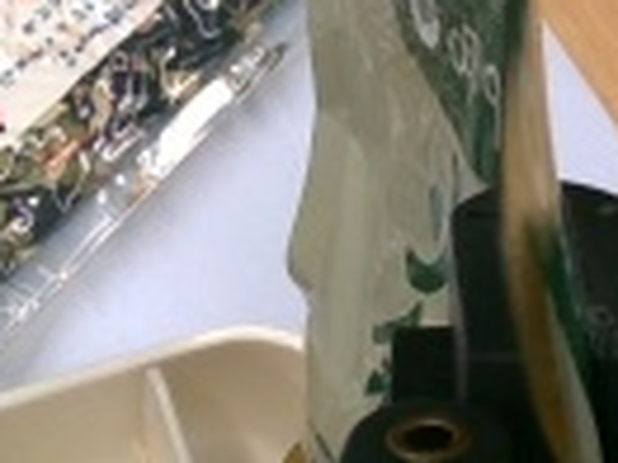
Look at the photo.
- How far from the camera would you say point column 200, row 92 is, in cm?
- about 30.2 centimetres
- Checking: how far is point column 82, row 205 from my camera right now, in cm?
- about 27.7 centimetres
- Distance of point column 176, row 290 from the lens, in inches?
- about 11.1 inches
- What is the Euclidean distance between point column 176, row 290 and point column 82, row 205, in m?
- about 0.033 metres
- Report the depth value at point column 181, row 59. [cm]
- about 30.5 centimetres
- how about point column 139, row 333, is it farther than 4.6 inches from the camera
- yes
